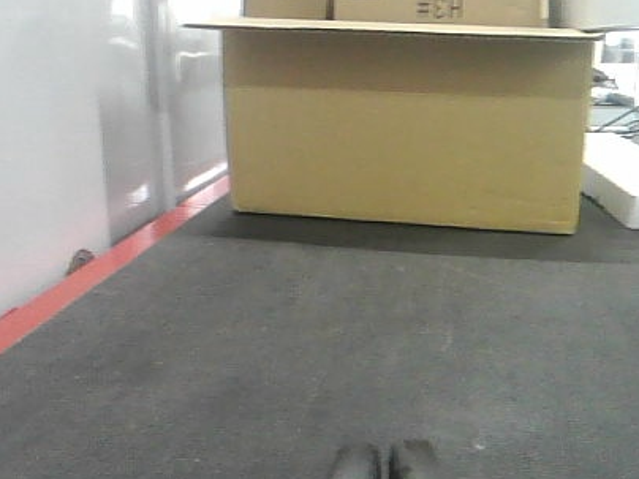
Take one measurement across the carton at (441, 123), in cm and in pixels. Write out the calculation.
Actual size ≈ 44.0 cm
Endpoints: (226, 109), (582, 133)
Size in the image = √((582 - 226)² + (133 - 109)²) = 357 px
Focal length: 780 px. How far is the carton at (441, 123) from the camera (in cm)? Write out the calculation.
Depth = focal length × actual size / size in the image = 780 × 44.0 / 357 = 96.1 cm
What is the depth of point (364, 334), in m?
0.663
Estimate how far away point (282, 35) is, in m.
0.932
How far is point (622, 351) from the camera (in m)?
0.638
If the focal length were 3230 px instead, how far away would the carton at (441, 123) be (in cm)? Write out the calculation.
Depth = focal length × actual size / size in the image = 3230 × 44.0 / 357 = 398.1 cm
